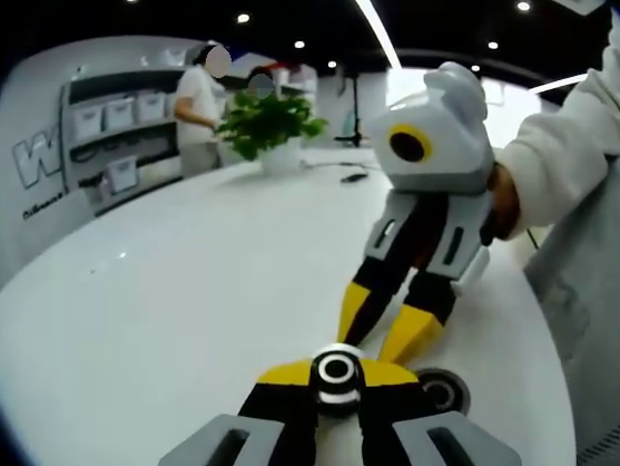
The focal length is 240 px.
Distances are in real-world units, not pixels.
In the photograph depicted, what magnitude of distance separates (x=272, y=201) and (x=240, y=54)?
368.0cm

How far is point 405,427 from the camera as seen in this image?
0.152 feet

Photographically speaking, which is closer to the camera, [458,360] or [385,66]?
[458,360]

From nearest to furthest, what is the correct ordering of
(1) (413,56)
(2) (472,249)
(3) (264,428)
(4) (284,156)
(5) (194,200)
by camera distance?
(3) (264,428) → (2) (472,249) → (5) (194,200) → (4) (284,156) → (1) (413,56)

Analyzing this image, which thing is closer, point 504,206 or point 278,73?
point 504,206

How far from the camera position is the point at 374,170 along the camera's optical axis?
2.495 ft

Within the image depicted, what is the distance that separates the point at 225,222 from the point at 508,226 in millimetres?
401

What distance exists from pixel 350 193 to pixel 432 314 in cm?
41.4

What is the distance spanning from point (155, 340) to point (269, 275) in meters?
0.13

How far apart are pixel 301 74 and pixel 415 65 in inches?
93.45

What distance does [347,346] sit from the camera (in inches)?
5.02

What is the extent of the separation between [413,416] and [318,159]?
108.3 centimetres

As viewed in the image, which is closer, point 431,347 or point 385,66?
point 431,347

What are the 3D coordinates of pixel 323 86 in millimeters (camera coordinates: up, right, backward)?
(3037, 203, -4251)

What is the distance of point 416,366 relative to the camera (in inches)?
4.95

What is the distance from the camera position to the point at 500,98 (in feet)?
10.27

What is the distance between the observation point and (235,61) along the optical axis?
2756 mm

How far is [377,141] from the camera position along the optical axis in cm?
14.0

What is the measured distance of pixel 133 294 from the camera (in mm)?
217

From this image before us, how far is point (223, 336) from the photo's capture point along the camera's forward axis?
0.17 meters

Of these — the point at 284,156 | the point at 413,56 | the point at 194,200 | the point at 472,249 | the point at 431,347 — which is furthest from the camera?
the point at 413,56

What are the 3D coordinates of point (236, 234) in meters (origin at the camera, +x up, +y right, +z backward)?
(-0.001, -0.110, -0.344)

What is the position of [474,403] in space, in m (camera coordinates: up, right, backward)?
(-0.101, 0.097, -0.089)
